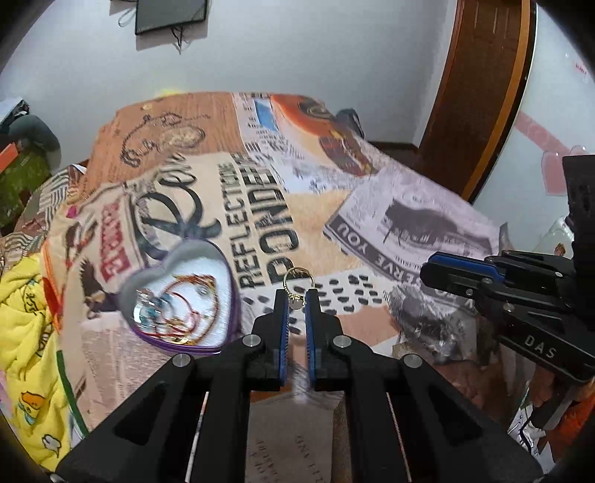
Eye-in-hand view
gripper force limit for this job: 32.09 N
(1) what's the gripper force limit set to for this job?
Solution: the gripper force limit is 32.09 N.
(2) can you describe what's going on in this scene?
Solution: a black two-fingered gripper is reaching over a surface covered in a newspaper-print cloth, with a small ring at its fingertips. a heart-shaped container of jewelry sits to the left, and there's a yellow cloth at the left edge. behind it all are a pale wall and a brown wooden door, and another black gripper pokes in from the right.
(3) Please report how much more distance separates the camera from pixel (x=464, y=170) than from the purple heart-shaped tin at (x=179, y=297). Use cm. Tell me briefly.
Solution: About 131.3 cm.
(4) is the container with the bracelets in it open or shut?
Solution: it's open
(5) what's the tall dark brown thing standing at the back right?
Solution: it's a wooden door.
